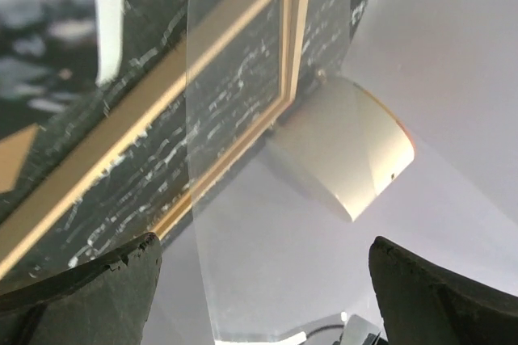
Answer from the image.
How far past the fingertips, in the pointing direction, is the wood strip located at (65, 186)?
Roughly 8.8 cm
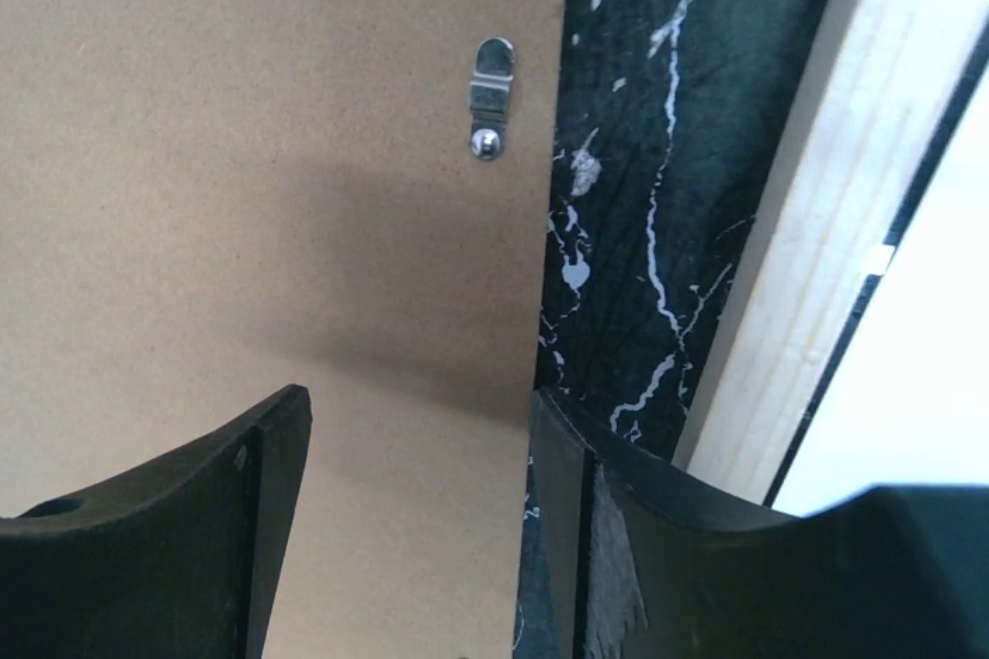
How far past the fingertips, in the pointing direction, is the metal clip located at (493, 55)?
Roughly 3.4 cm
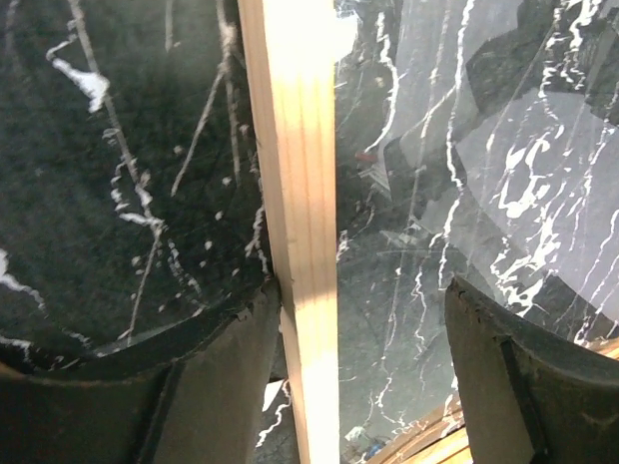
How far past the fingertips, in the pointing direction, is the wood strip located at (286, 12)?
Roughly 1.0 cm
